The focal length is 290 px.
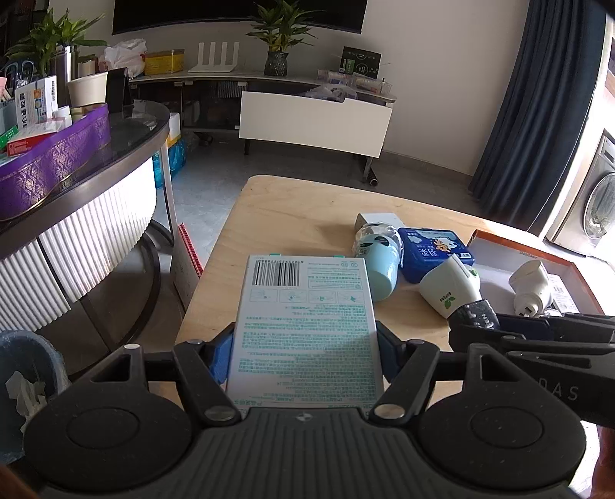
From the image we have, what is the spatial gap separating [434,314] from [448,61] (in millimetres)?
1529

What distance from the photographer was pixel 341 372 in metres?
0.114

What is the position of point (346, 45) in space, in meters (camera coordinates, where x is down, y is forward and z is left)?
(-1.085, 1.120, -0.197)

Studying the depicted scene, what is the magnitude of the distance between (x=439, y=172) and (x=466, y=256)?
1506 millimetres

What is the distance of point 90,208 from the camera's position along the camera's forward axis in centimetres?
32.8

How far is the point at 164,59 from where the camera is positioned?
1005mm

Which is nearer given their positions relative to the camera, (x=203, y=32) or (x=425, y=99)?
(x=203, y=32)

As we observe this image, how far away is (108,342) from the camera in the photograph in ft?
1.551

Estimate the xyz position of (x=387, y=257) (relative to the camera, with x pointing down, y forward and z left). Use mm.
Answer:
(-5, 246, -71)

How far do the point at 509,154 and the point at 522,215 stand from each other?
1.060 ft

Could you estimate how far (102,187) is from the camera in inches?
11.11

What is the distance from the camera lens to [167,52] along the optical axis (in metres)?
0.990

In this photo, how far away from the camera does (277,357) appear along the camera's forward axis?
117mm

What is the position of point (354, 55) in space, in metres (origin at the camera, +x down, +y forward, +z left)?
(-1.012, 1.118, -0.236)

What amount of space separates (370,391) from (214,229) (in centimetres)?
88.8

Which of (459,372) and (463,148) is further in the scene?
(463,148)

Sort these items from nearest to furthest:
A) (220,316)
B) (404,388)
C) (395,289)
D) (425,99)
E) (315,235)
1. (404,388)
2. (220,316)
3. (395,289)
4. (315,235)
5. (425,99)

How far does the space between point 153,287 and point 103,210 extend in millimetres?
352

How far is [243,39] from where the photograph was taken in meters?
1.080

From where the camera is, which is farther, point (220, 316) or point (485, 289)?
point (485, 289)

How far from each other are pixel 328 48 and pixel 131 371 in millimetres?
1542

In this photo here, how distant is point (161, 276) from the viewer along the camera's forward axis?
0.707 meters

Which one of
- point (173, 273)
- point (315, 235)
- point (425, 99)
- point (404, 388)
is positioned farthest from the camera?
point (425, 99)
